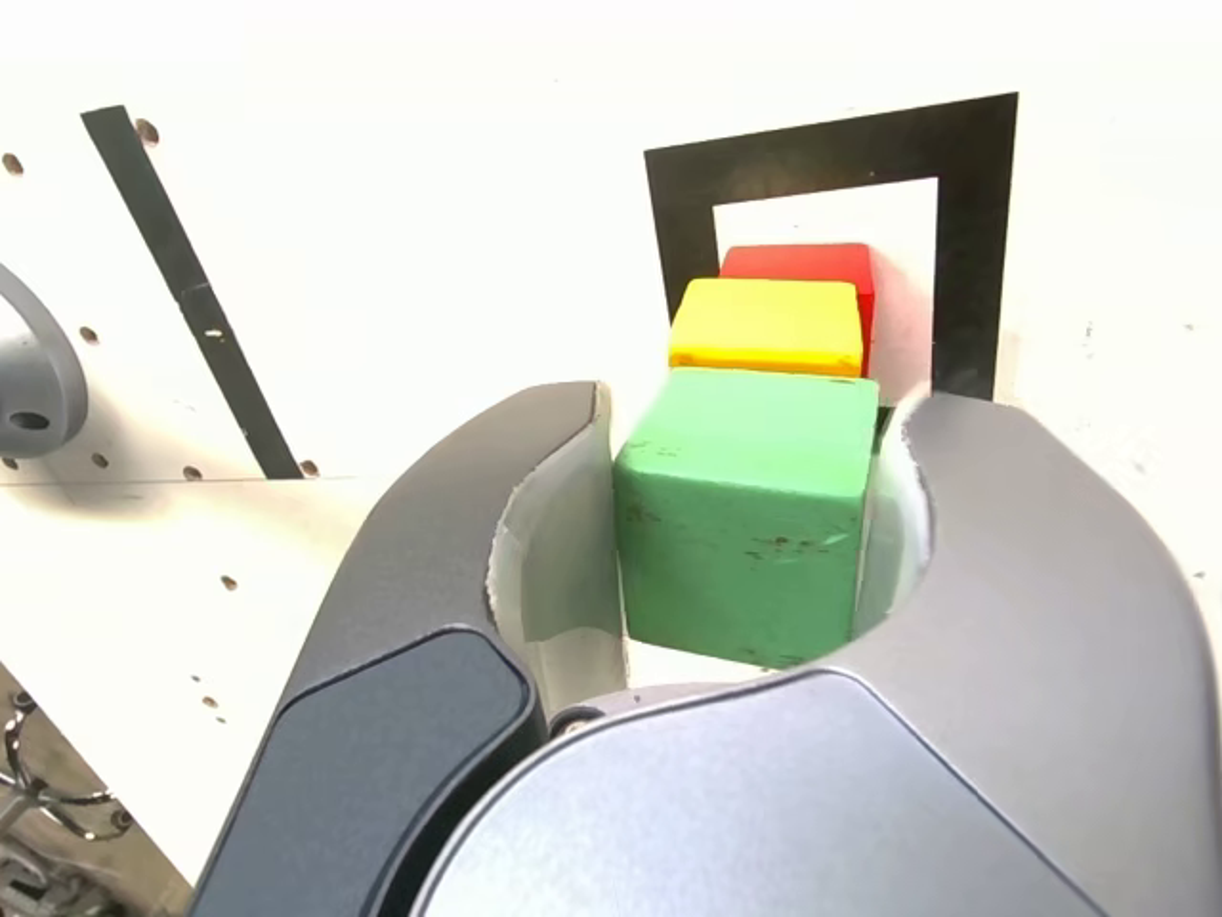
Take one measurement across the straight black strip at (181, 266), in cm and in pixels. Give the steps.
True size: about 15.0 cm
Edges: (101, 109), (289, 478)
Size in the image = sqrt((289 - 101)^2 + (478 - 109)^2) = 414 px
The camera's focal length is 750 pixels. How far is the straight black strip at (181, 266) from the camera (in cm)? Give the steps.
Depth = focal length * true size / size in the image = 750 * 15.0 / 414 = 27.2 cm
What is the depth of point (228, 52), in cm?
22.9
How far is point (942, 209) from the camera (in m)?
0.206
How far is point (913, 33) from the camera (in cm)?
18.5
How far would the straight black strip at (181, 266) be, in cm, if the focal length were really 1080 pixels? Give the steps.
Depth = focal length * true size / size in the image = 1080 * 15.0 / 414 = 39.1 cm
